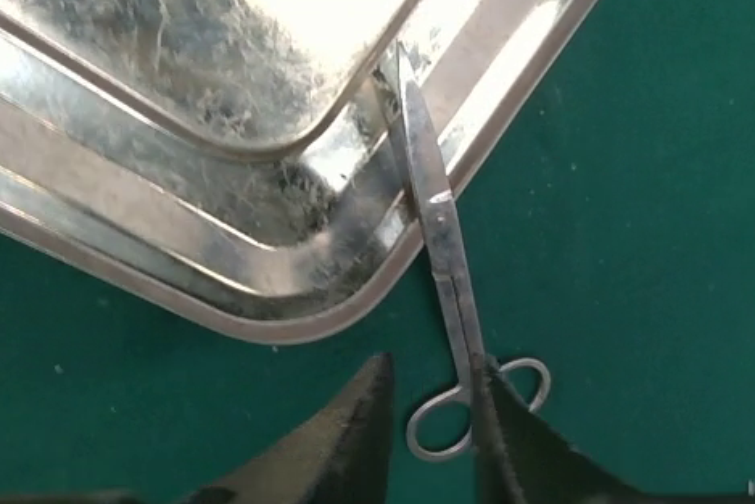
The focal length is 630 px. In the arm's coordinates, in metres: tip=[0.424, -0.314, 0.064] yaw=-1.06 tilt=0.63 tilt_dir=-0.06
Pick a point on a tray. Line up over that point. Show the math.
Tray: at (173, 128)
Spot straight below the gripper: (385, 298)
Offset right in the picture: about -0.051 m
Offset up in the picture: about 0.052 m
Picture right, in the arm's axes = (cos(yaw), sin(yaw)) = (cos(-1.06), sin(-1.06)) = (0.489, -0.872)
Picture up, in the arm's axes = (-sin(yaw), cos(yaw)) = (0.872, 0.489)
Move = offset right * picture right + offset up * picture up = -0.051 * (0.489, -0.872) + 0.052 * (0.872, 0.489) = (0.020, 0.070) m
Goal = tip + move = (0.424, -0.314) + (0.020, 0.070) = (0.444, -0.244) m
Length of the move = sqrt(0.020^2 + 0.070^2) = 0.073 m
Lined up before the move (within 0.02 m)? 0.073 >= 0.02, so no
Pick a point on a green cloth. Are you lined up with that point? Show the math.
Green cloth: at (702, 219)
Spot straight below the gripper: (385, 298)
Offset right in the picture: about 0.118 m
Offset up in the picture: about 0.013 m
Picture right, in the arm's axes = (cos(yaw), sin(yaw)) = (cos(-1.06), sin(-1.06)) = (0.489, -0.872)
Picture up, in the arm's axes = (-sin(yaw), cos(yaw)) = (0.872, 0.489)
Move = offset right * picture right + offset up * picture up = 0.118 * (0.489, -0.872) + 0.013 * (0.872, 0.489) = (0.069, -0.097) m
Goal = tip + move = (0.424, -0.314) + (0.069, -0.097) = (0.493, -0.411) m
Length of the move = sqrt(0.069^2 + (-0.097)^2) = 0.119 m
Lined up (within 0.02 m)? 0.119 >= 0.02, so no
